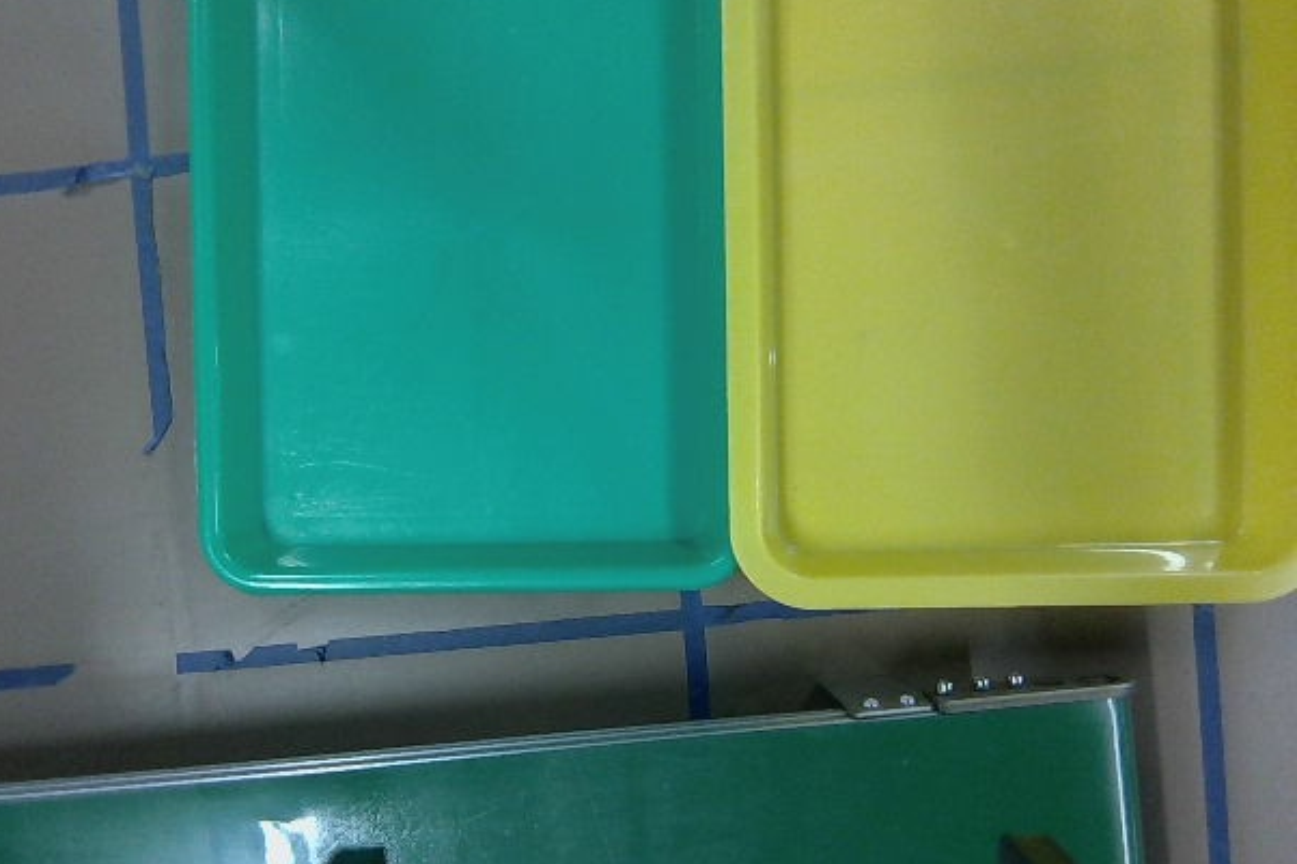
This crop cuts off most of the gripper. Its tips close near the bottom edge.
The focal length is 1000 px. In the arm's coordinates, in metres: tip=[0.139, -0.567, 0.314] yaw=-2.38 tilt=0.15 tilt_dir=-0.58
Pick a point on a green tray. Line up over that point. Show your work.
Green tray: at (462, 330)
Where the gripper would land: (665, 648)
Offset right in the picture ≈ -0.092 m
Offset up in the picture ≈ 0.151 m
Picture right, in the arm's axes = (cos(yaw), sin(yaw)) = (cos(-2.38), sin(-2.38)) = (-0.724, -0.690)
Picture up, in the arm's axes = (-sin(yaw), cos(yaw)) = (0.690, -0.724)
Move = offset right * picture right + offset up * picture up = -0.092 * (-0.724, -0.690) + 0.151 * (0.690, -0.724) = (0.171, -0.046) m
Goal = tip + move = (0.139, -0.567) + (0.171, -0.046) = (0.310, -0.613) m
Distance to move = sqrt(0.171^2 + (-0.046)^2) = 0.177 m
Lined up before moving (within 0.02 m)? 0.177 >= 0.02, so no
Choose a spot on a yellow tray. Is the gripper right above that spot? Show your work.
Yellow tray: at (1011, 199)
Where the gripper would land: (665, 648)
Offset right in the picture ≈ 0.164 m
Offset up in the picture ≈ 0.204 m
Picture right, in the arm's axes = (cos(yaw), sin(yaw)) = (cos(-2.38), sin(-2.38)) = (-0.724, -0.690)
Picture up, in the arm's axes = (-sin(yaw), cos(yaw)) = (0.690, -0.724)
Move = offset right * picture right + offset up * picture up = 0.164 * (-0.724, -0.690) + 0.204 * (0.690, -0.724) = (0.022, -0.261) m
Goal = tip + move = (0.139, -0.567) + (0.022, -0.261) = (0.161, -0.828) m
Distance to move = sqrt(0.022^2 + (-0.261)^2) = 0.262 m
Lined up (within 0.02 m)? 0.262 >= 0.02, so no
